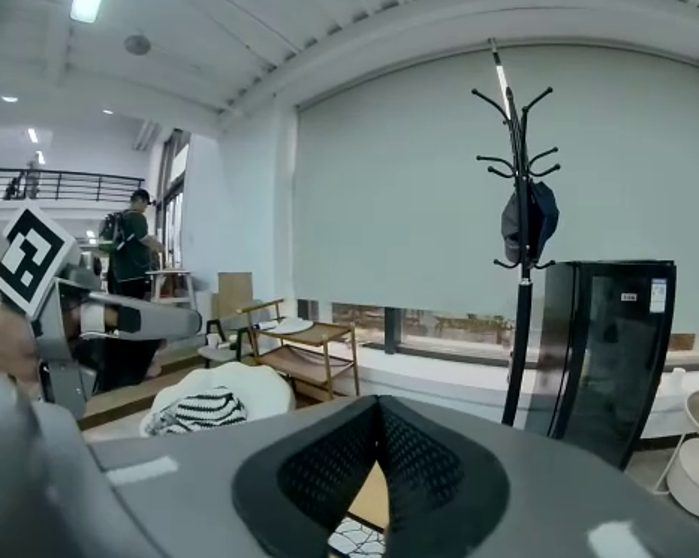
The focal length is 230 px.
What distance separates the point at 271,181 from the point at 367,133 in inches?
32.49

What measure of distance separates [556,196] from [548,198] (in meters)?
0.515

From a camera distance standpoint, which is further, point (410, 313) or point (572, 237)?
point (410, 313)

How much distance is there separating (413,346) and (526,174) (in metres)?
1.214

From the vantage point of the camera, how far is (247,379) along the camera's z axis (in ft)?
3.837

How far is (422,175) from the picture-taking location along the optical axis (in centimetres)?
123.6

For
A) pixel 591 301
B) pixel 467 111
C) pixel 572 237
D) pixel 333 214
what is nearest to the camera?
pixel 591 301

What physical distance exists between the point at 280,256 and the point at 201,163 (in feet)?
6.610

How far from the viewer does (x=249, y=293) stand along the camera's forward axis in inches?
77.01

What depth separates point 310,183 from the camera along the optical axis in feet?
5.665

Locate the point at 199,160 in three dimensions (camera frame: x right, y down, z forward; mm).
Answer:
(-1986, -1521, 2554)

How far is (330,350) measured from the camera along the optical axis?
163.3 cm

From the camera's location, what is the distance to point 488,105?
968 millimetres

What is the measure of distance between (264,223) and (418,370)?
156.9 centimetres

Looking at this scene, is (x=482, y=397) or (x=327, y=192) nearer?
(x=482, y=397)

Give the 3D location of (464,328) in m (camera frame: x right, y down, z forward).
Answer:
(0.717, 0.313, 1.285)

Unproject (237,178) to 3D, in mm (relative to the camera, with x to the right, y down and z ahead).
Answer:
(-1088, -948, 2002)

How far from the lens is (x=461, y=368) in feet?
3.862

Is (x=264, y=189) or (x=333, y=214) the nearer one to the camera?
(x=333, y=214)

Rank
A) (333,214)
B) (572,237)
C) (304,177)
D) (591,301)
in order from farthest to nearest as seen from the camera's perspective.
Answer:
(304,177) → (333,214) → (572,237) → (591,301)

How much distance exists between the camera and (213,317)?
2373mm

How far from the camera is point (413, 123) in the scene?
123.3cm

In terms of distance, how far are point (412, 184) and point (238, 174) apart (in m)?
1.659
